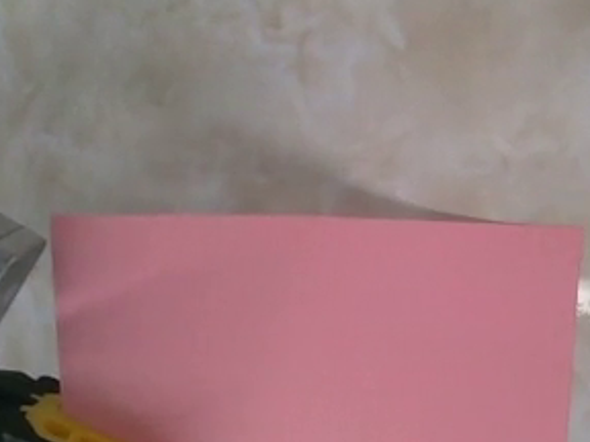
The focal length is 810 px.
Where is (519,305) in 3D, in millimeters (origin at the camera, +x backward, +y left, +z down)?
(-245, -70, 27)

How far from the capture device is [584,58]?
0.236 metres

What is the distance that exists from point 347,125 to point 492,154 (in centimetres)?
6.7

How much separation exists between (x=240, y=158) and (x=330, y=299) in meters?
0.085

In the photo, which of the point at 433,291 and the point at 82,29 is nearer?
the point at 433,291

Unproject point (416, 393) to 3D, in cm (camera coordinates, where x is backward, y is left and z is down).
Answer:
(-27.1, -4.2, 5.9)

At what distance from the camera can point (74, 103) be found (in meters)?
0.458

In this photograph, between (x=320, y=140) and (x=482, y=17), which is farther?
(x=320, y=140)

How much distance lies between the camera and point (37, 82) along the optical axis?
48.8 cm

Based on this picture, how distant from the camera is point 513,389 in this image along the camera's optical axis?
0.244 meters

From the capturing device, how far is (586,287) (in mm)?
229

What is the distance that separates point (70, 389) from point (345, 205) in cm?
12.0

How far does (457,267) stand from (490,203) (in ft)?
0.079

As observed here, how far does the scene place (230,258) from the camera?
301 millimetres

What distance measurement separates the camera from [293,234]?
1.011ft

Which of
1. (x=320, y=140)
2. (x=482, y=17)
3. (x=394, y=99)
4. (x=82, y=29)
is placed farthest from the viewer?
(x=82, y=29)

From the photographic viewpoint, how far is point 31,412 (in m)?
0.291

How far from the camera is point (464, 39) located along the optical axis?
0.882 ft

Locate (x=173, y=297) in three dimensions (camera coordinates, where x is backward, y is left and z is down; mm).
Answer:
(-301, 43, 28)

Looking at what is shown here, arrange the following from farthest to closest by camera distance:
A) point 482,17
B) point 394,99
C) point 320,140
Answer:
point 320,140 → point 394,99 → point 482,17

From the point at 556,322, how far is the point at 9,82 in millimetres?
391

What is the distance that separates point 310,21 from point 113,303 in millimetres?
132

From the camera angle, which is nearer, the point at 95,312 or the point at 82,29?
the point at 95,312
